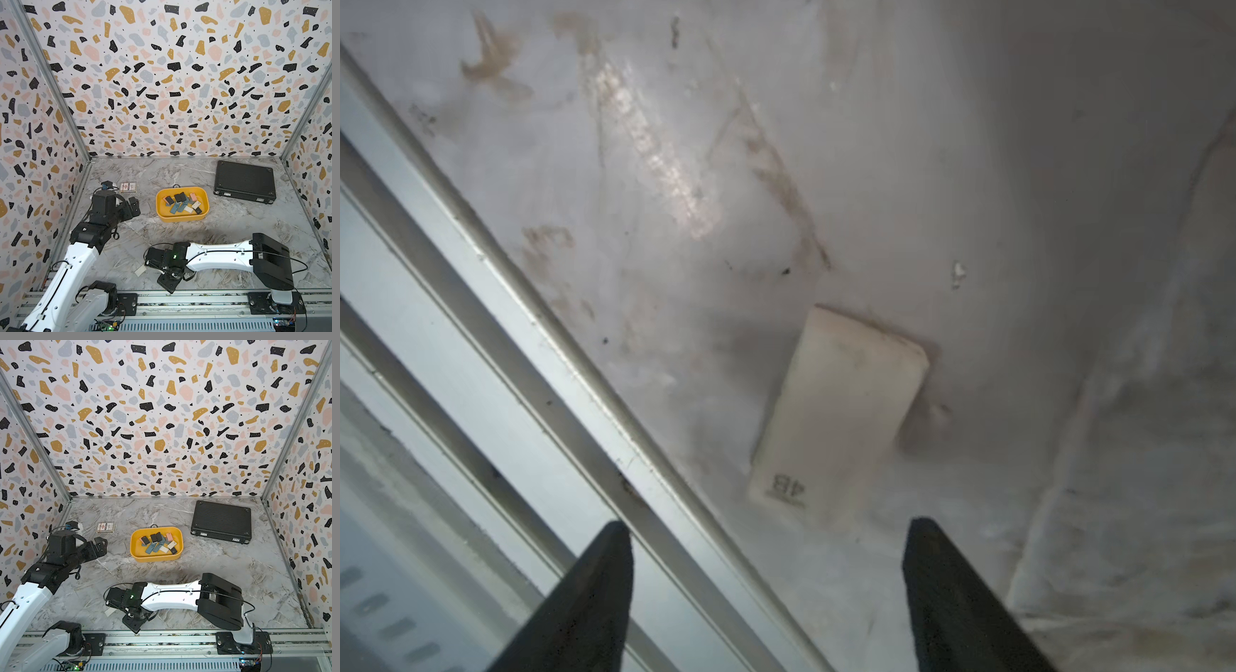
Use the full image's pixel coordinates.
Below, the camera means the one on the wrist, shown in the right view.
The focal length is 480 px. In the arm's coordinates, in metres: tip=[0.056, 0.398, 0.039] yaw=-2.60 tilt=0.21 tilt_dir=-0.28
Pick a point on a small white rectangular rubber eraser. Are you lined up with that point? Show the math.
Small white rectangular rubber eraser: at (840, 418)
Spot straight below the gripper: (780, 501)
Gap right in the picture: about 0.012 m
Gap up in the picture: about 0.022 m
Picture right, in the arm's axes = (cos(yaw), sin(yaw)) = (cos(-2.60), sin(-2.60)) = (-0.857, -0.516)
Picture up, in the arm's axes = (-sin(yaw), cos(yaw)) = (0.516, -0.857)
Move = gap right * picture right + gap up * picture up = 0.012 * (-0.857, -0.516) + 0.022 * (0.516, -0.857) = (0.001, -0.025) m
Goal = tip + move = (0.056, 0.398) + (0.001, -0.025) = (0.057, 0.373) m
Length of the move = sqrt(0.001^2 + (-0.025)^2) = 0.025 m
Lined up (within 0.02 m)? 0.025 >= 0.02, so no
